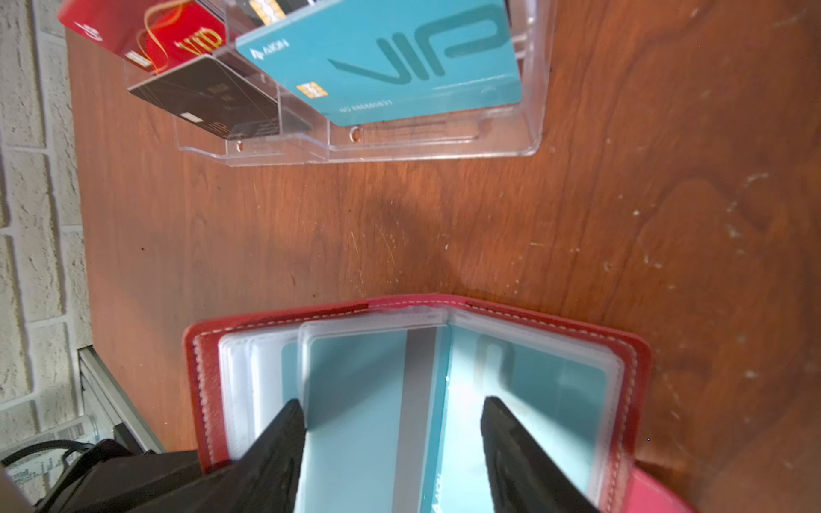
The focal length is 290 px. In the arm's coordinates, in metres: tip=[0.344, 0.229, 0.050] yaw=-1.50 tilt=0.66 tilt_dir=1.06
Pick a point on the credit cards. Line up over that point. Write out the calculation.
Credit cards: at (355, 400)
Going straight down, the gripper lands at: (441, 359)
Gap right in the image ≈ -0.012 m
Gap up in the image ≈ 0.004 m
Image right, in the arm's axes = (cos(yaw), sin(yaw)) = (cos(-1.50), sin(-1.50)) = (0.071, -0.997)
Image up, in the arm's axes = (-sin(yaw), cos(yaw)) = (0.997, 0.071)
Move = gap right * image right + gap up * image up = -0.012 * (0.071, -0.997) + 0.004 * (0.997, 0.071) = (0.003, 0.012) m
New position = tip + move = (0.344, 0.229) + (0.003, 0.012) = (0.347, 0.241) m
Distance to move = sqrt(0.003^2 + 0.012^2) = 0.012 m
Lined up before moving (within 0.02 m)? 0.012 < 0.02, so yes
